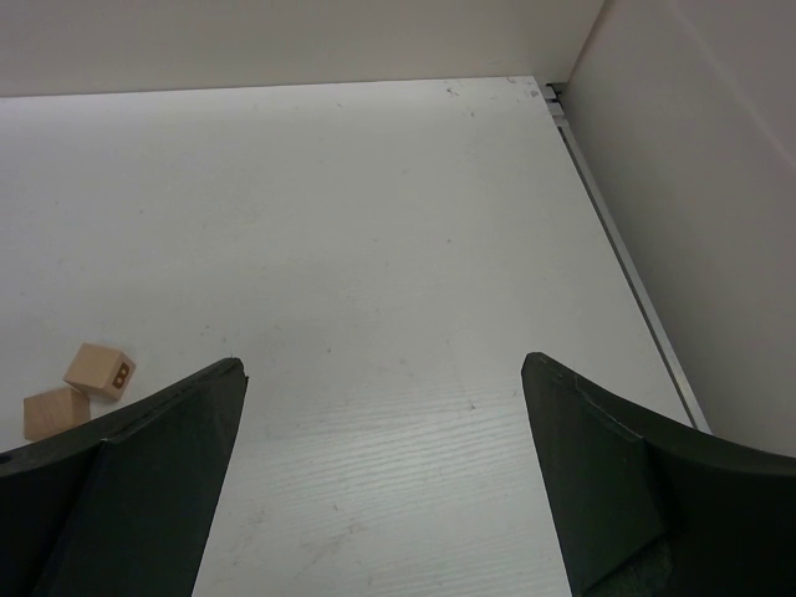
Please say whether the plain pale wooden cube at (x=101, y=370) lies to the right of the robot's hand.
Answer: no
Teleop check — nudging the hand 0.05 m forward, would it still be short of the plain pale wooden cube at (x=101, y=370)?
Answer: yes
